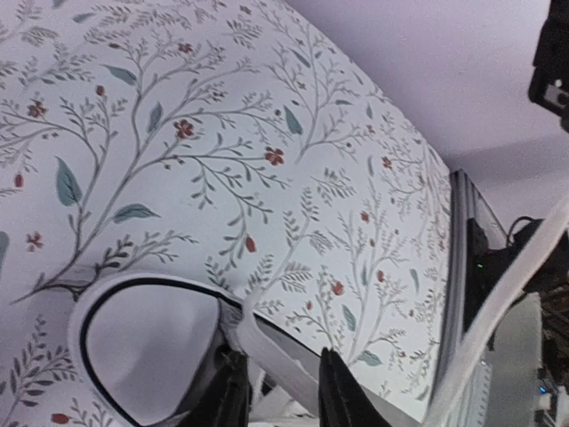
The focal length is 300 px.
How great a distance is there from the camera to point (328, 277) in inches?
8.93

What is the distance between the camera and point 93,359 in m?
0.093

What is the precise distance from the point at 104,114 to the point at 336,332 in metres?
0.225

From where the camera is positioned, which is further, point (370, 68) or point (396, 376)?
point (370, 68)

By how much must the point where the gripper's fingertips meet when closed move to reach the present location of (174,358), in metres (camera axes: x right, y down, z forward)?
(-0.044, 0.009, 0.016)

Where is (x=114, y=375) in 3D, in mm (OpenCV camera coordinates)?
(-66, 66, 95)

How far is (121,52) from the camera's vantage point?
194 mm

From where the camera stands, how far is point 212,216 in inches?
7.55

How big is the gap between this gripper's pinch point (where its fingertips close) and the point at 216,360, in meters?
0.038

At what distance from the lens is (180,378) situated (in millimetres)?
107

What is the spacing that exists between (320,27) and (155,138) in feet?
1.140

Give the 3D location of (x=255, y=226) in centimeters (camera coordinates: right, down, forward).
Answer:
(-1.8, 1.2, 20.7)

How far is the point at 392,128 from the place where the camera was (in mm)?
384

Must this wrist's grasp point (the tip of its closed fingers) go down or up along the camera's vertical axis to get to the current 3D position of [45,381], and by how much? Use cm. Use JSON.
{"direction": "down", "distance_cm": 3.4}

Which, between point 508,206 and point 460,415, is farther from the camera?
point 508,206

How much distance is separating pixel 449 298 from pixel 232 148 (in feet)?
0.987

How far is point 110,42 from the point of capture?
19.1 centimetres

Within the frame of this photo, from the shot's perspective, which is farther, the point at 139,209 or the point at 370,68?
the point at 370,68

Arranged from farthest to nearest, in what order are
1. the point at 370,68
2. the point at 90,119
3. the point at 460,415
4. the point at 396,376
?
the point at 370,68 → the point at 460,415 → the point at 396,376 → the point at 90,119

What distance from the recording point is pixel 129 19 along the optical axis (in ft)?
0.685

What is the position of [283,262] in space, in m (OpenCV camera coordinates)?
(0.001, 0.037, 0.209)

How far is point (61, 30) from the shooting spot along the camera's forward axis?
0.168 meters

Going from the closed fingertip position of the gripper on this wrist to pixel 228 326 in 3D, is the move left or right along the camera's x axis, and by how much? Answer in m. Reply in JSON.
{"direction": "left", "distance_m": 0.025}

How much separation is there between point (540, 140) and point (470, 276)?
29.1cm

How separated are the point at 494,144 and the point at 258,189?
465 mm

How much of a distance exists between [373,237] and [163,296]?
0.206m

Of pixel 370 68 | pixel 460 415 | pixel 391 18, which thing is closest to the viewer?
pixel 460 415
